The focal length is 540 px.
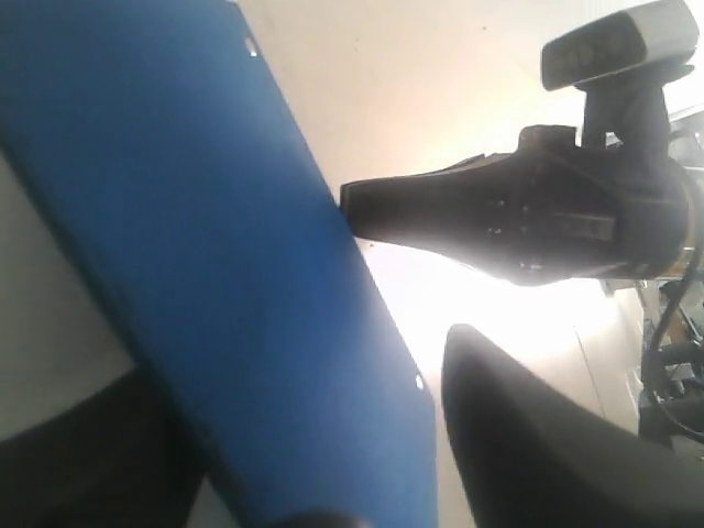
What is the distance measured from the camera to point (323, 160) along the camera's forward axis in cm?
27.8

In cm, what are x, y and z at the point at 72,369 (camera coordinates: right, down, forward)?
(-6.9, 3.2, 13.6)

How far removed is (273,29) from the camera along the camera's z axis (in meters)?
0.282

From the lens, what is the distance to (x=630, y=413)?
71.4cm

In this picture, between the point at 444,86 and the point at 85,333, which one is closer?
the point at 85,333

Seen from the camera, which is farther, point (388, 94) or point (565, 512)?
point (388, 94)

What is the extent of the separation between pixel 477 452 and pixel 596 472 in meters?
0.039

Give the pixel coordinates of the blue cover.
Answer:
[220, 274]

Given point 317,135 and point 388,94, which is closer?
point 317,135

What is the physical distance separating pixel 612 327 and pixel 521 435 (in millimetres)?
837

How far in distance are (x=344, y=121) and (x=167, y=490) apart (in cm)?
25.5

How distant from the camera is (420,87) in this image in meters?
0.453

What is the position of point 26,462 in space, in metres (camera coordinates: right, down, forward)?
(-0.036, 0.025, 0.061)

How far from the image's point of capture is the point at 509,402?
8.5 cm

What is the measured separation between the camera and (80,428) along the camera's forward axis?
0.236 feet

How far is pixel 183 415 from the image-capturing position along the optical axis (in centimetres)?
8.4

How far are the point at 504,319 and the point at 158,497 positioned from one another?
0.379m

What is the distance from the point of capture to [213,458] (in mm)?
84
